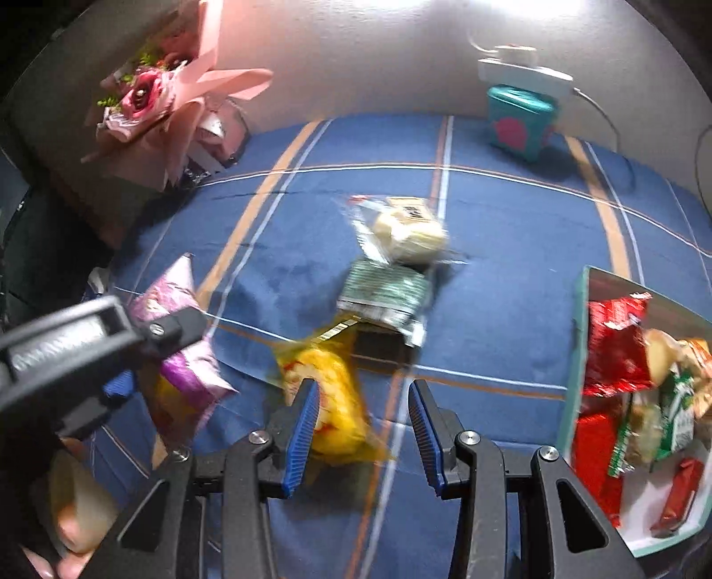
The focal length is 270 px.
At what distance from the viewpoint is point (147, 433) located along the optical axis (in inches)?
8.72

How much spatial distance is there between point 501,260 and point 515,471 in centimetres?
19.7

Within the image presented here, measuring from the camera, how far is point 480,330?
7.81 inches

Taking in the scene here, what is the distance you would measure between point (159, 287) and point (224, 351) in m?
0.127

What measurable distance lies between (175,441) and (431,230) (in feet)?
0.708

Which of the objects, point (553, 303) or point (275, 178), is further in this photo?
point (275, 178)

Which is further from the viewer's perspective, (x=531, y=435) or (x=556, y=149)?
(x=556, y=149)

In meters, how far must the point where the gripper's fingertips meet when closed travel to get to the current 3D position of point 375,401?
0.072

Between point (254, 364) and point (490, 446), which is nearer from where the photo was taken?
point (490, 446)

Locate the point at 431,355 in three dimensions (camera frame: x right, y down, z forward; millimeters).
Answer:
(53, 31, 200)

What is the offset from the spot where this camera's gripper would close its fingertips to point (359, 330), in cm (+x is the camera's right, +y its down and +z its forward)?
(-0.2, -2.3, 8.9)

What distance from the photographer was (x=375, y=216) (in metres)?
0.187

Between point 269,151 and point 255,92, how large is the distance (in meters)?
0.132

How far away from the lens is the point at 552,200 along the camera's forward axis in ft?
0.754

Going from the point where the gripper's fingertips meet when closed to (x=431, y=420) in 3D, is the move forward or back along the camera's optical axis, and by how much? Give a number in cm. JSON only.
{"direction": "back", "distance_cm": 4.7}

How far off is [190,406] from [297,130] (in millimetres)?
473

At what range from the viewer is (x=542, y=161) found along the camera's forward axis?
0.256 metres

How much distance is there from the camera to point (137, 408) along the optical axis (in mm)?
238

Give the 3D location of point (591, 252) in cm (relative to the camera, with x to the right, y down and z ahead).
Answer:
(23.1, -6.1, 19.6)

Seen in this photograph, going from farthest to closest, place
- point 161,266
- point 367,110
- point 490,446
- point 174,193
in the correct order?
point 174,193 > point 367,110 > point 161,266 > point 490,446

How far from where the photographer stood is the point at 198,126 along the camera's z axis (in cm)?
26.5

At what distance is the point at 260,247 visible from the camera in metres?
0.287

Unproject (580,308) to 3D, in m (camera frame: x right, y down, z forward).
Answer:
(0.173, -0.004, 0.165)

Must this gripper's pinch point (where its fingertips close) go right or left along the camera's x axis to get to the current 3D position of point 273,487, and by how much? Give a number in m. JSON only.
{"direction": "left", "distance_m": 0.025}

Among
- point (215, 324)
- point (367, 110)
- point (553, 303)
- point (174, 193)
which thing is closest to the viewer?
point (553, 303)

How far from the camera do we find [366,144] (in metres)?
0.327

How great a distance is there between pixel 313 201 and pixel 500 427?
295 mm
